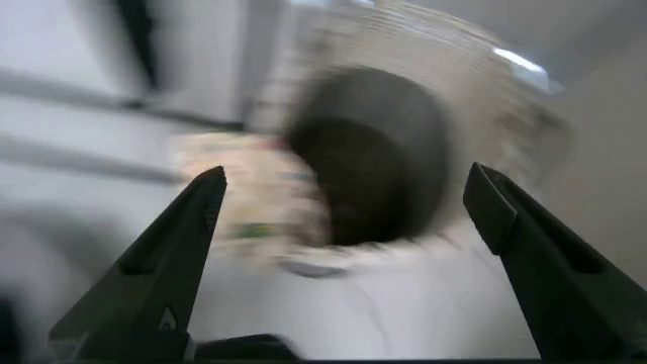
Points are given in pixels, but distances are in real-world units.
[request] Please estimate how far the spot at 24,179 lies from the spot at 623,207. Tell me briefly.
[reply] That's roughly 145.2 cm.
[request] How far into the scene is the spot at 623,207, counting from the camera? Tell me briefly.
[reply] It's roughly 88.8 cm from the lens.
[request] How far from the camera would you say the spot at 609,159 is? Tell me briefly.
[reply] That's 93.9 cm.
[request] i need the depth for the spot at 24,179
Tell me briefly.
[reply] Somewhere near 64.0 cm.
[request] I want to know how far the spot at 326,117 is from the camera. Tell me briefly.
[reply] Depth: 71.6 cm.
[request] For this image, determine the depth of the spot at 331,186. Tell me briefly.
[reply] It's 82.7 cm away.
